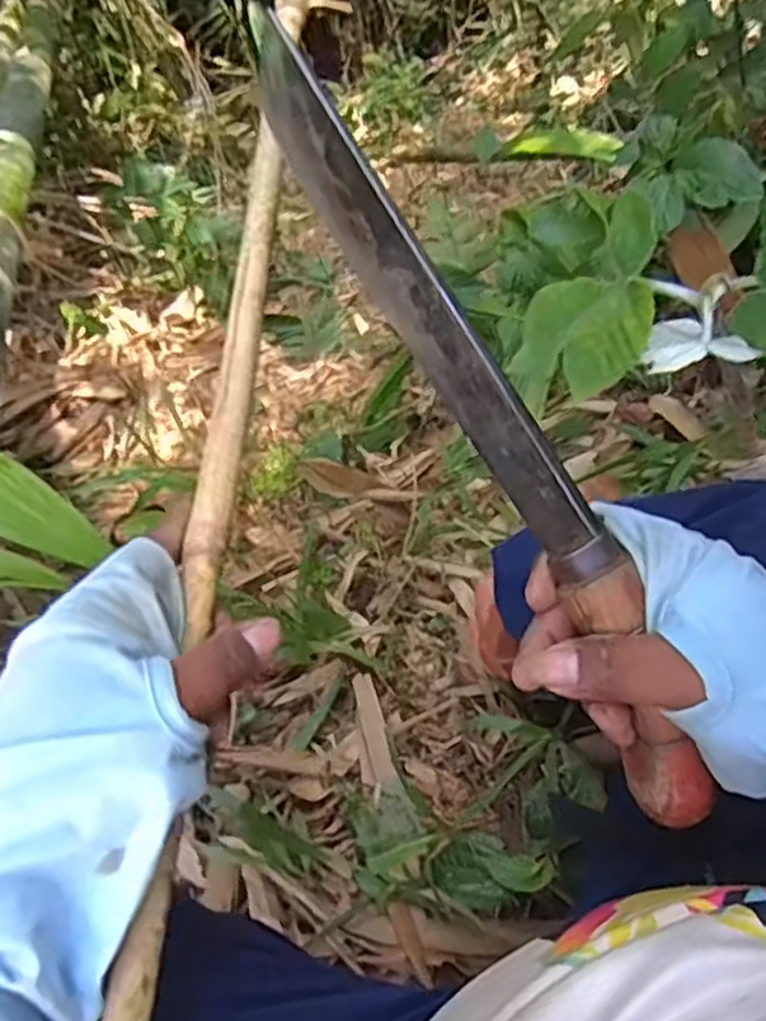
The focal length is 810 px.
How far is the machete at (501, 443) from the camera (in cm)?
31.4
